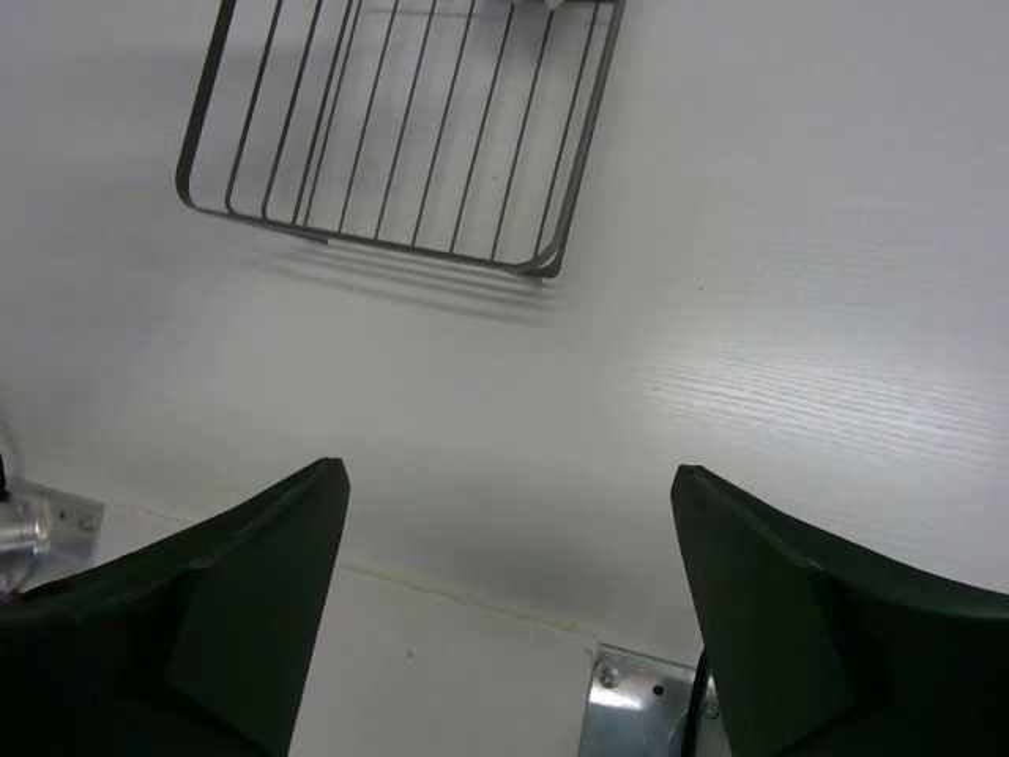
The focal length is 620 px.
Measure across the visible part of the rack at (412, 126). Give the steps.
True span ≈ 24.6 cm
Edge pixels: (202, 76), (590, 140)
Span in the image = sqrt((590 - 202)^2 + (140 - 76)^2) = 393 px
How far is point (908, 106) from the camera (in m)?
0.376
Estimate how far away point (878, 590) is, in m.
0.072
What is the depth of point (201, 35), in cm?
52.5
